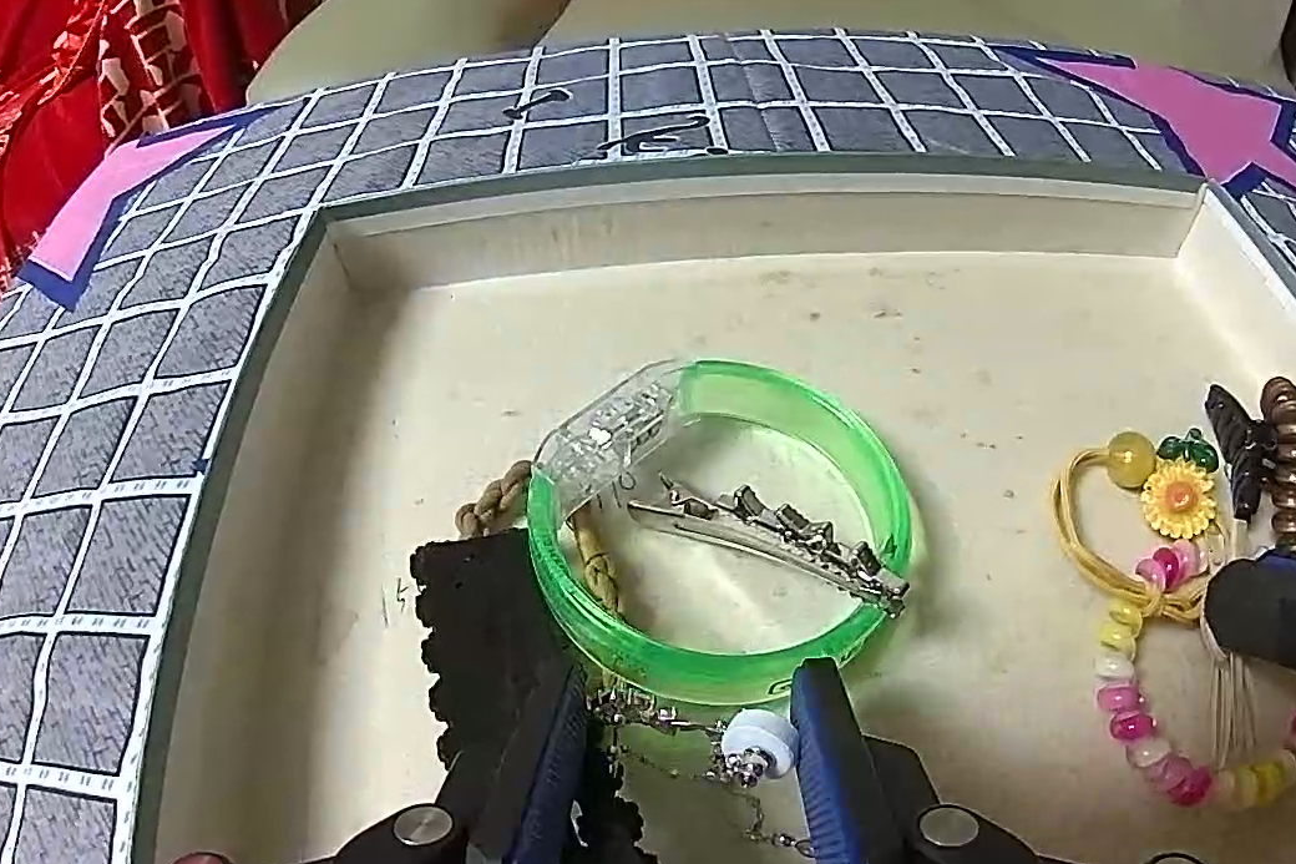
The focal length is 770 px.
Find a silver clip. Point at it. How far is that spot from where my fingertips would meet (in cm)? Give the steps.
Where the fingertips would meet: pixel (687, 684), depth ~ 13.1 cm
Silver clip: pixel (745, 523), depth ~ 15.6 cm
Forward = object depth - fingertip depth = 15.6 - 13.1 = 2.5 cm
Right of the fingertips ~ 1.2 cm
Down from the fingertips ~ -2.7 cm
Total distance = sqrt(forward**2 + right**2 + down**2) = sqrt(2.5**2 + 1.2**2 + (-2.7)**2) = 3.9 cm
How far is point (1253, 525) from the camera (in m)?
0.16
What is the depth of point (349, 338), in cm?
20.1
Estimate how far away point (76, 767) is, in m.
0.13
